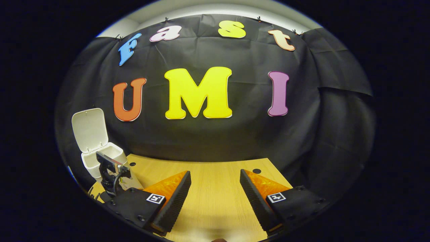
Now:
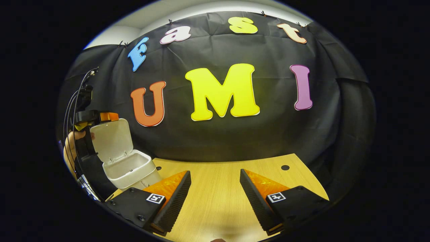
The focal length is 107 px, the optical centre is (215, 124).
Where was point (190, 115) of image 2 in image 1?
[165, 113]
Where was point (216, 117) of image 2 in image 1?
[189, 117]
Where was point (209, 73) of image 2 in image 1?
[187, 73]
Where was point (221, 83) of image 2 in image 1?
[197, 84]
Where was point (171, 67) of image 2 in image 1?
[153, 65]
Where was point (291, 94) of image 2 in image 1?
[265, 100]
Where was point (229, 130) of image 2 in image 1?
[201, 130]
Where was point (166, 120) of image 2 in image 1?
[142, 116]
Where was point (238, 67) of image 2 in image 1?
[216, 70]
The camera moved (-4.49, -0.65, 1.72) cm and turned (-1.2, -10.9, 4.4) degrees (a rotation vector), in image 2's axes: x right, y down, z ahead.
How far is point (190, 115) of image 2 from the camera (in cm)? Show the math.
In image 1: (165, 113)
Lens distortion: too large to triangulate
Estimated depth ≈ 59.6 cm
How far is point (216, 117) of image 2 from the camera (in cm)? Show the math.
In image 1: (189, 117)
Lens distortion: small
Corrected for the turn = (189, 117) rotated by (1.2, 10.9, -4.4) degrees = (209, 116)
Parallax in x = 209 - 216 = -7 px, too small to triangulate
Estimated depth ≈ 58.3 cm
